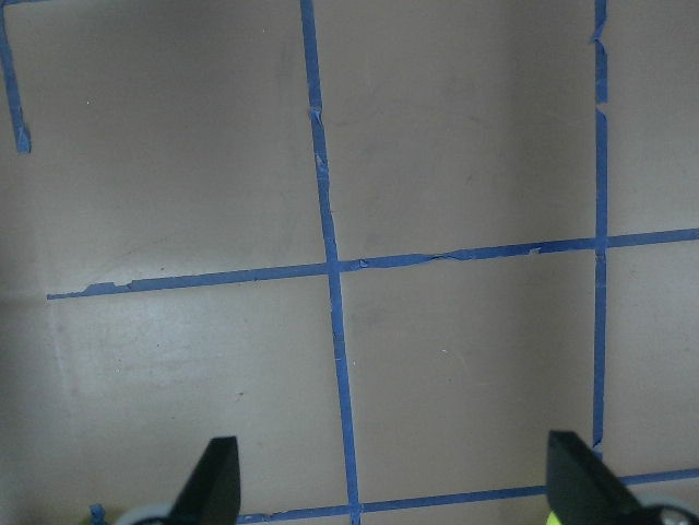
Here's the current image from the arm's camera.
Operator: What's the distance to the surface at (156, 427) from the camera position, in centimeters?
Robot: Approx. 47 cm
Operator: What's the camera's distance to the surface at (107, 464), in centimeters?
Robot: Approx. 47 cm
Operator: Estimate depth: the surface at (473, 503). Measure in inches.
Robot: Approx. 19 in
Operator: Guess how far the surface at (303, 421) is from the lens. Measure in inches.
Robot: Approx. 18 in
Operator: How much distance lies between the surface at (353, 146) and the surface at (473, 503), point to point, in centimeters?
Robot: Approx. 36 cm
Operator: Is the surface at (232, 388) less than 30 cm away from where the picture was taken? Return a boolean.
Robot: False
